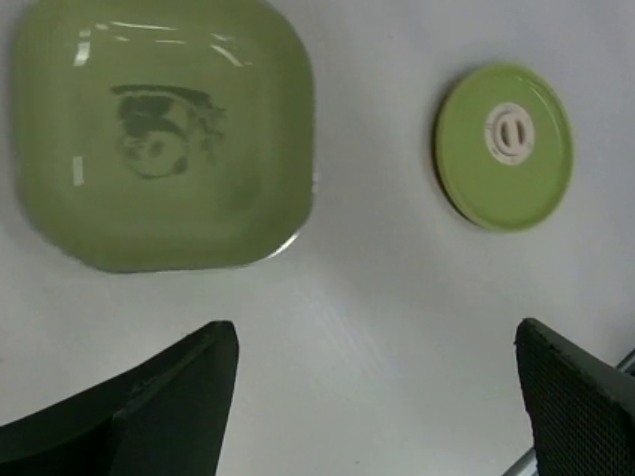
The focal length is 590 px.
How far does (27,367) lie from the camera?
30.1 centimetres

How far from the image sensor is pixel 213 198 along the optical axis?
0.331 m

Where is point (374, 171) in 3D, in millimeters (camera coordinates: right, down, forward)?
(36, -41, 371)

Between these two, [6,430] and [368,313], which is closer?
[6,430]

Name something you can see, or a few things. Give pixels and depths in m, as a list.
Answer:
- green square dish (158,146): 0.322 m

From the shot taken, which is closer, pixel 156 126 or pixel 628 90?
pixel 156 126

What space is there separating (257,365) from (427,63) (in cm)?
22.1

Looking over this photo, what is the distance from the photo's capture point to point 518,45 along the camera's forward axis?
0.412 metres

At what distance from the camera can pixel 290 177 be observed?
0.330 meters

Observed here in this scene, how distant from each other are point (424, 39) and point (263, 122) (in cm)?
12.8

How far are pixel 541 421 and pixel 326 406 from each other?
0.250m

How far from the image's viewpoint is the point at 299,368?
0.352m

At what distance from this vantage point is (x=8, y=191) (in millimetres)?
299

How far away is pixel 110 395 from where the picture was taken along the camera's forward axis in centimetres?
9.9

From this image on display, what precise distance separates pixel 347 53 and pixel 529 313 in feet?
0.730

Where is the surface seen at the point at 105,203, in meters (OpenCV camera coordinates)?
(-0.108, -0.017, 0.310)

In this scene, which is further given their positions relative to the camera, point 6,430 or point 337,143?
point 337,143

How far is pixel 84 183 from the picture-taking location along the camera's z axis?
0.305 metres
